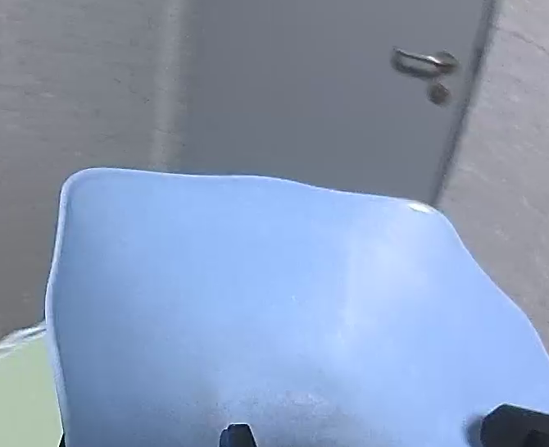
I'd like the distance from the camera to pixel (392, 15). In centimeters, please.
112.3 cm
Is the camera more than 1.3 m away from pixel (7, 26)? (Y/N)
N
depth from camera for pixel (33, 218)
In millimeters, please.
1315 mm
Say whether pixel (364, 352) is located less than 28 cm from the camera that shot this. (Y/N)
Y
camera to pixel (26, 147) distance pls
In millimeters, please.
1204 mm
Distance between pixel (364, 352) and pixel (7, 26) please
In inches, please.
46.2 in
